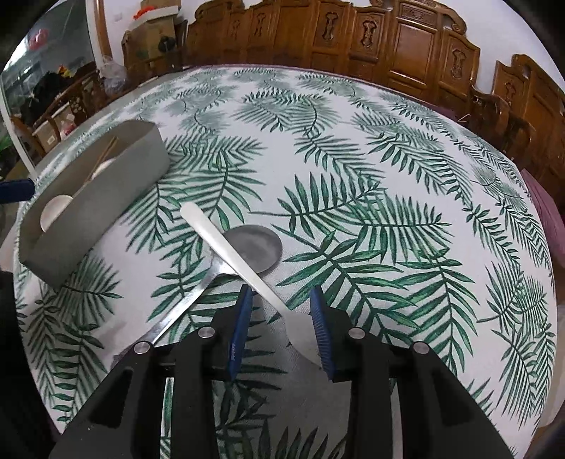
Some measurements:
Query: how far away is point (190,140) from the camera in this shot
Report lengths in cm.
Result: 25.3
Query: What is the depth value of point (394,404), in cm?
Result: 9.0
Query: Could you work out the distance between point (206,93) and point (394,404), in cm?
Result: 56.9
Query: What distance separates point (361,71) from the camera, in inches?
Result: 32.6
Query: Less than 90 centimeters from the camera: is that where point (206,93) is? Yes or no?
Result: yes
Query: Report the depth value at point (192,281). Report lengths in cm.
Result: 14.1
